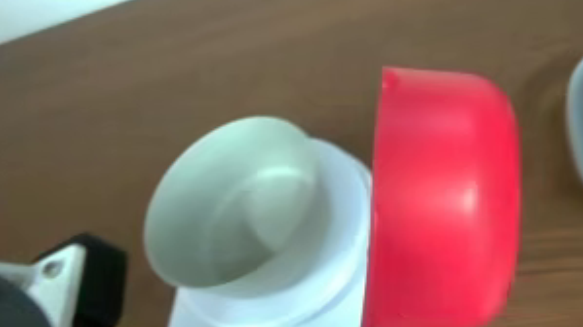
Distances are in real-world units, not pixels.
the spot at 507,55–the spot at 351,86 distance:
128 mm
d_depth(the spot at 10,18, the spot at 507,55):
357 mm
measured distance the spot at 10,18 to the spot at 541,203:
691 mm
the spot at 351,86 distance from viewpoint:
521 mm
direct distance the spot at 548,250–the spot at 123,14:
567 mm
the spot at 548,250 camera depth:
366 mm
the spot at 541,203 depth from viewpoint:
385 mm
